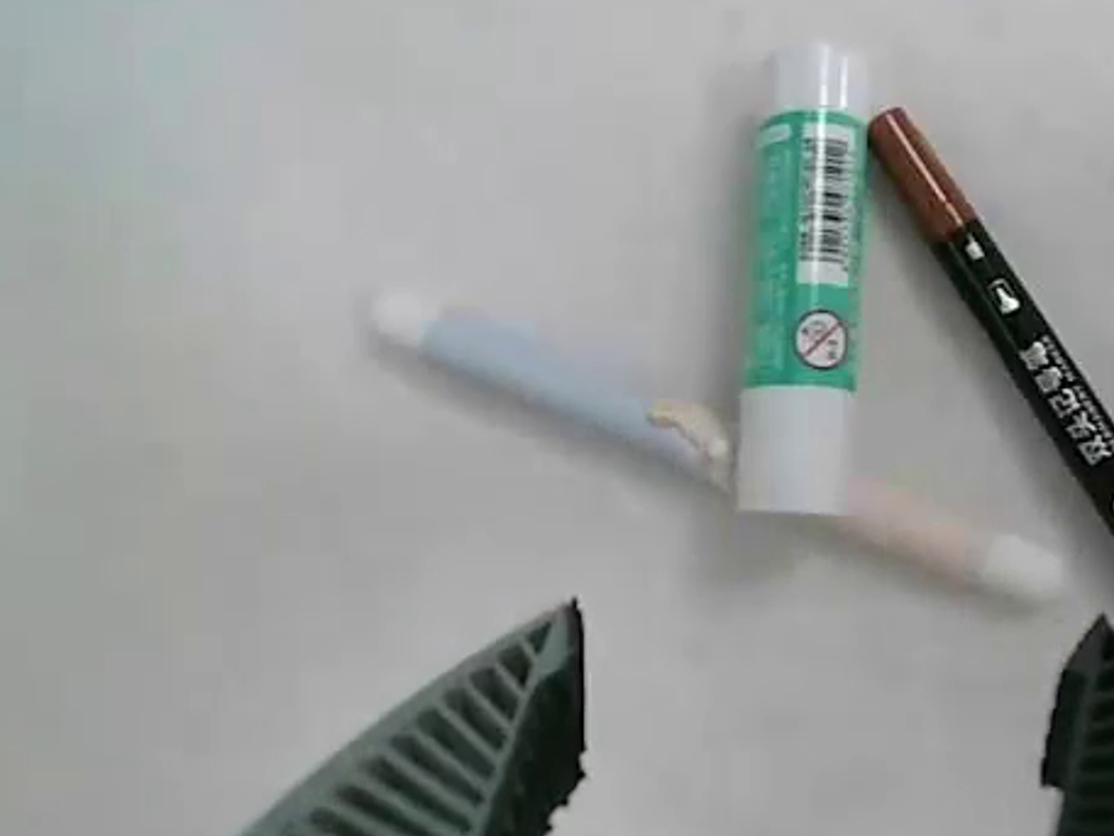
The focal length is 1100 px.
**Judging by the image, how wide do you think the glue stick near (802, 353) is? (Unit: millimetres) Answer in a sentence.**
Width-wise, the glue stick near (802, 353) comes in at 20 mm.

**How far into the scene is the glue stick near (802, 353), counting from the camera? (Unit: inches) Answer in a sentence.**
The glue stick near (802, 353) sits 8.3 in from the camera.

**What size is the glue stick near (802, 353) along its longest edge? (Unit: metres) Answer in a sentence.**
The longest visible dimension of the glue stick near (802, 353) is 0.089 m.

